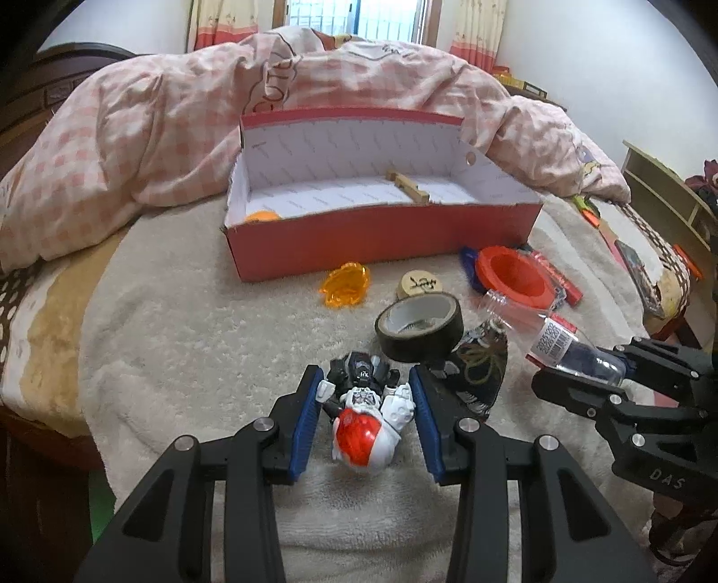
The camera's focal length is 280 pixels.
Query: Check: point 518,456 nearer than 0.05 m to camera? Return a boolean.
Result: False
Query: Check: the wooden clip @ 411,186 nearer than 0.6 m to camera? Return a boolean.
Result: True
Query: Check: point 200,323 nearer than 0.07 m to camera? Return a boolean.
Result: False
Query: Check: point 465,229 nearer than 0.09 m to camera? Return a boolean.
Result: False
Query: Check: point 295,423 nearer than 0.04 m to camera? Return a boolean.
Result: False
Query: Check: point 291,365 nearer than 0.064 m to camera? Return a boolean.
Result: False
